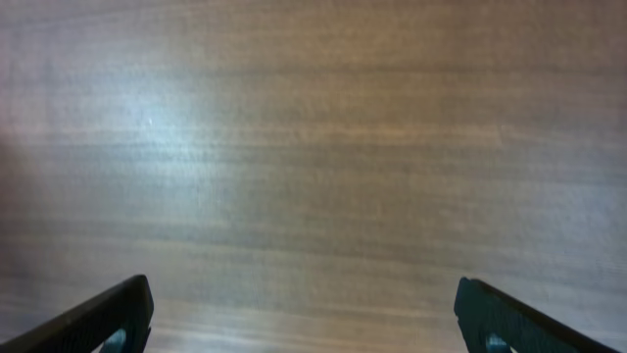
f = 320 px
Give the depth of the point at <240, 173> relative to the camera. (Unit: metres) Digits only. 0.244
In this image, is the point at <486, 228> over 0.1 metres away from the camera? Yes
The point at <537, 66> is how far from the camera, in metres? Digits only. 0.211
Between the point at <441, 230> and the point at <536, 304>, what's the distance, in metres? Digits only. 0.077
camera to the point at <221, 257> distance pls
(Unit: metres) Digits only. 0.245
